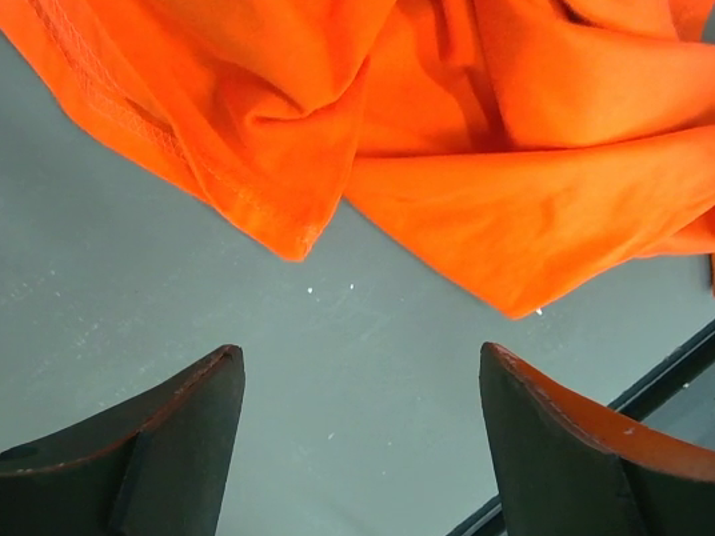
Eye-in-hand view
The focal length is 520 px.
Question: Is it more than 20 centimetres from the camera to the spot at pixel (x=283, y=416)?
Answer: Yes

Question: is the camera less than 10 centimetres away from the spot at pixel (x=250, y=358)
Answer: No

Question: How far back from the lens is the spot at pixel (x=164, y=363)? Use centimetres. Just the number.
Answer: 23.9

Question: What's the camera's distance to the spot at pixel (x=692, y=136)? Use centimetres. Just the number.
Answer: 23.2

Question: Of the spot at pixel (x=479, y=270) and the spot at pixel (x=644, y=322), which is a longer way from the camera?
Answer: spot at pixel (x=644, y=322)

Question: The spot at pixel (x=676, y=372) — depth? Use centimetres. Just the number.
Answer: 39.1

